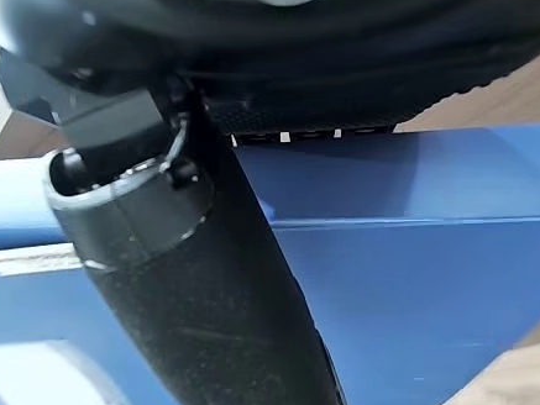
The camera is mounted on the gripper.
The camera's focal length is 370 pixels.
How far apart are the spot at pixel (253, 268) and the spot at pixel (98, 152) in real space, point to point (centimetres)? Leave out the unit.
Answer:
3.3
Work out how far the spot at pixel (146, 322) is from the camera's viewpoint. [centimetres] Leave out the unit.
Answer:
6.8
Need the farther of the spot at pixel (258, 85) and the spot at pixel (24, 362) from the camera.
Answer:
spot at pixel (24, 362)
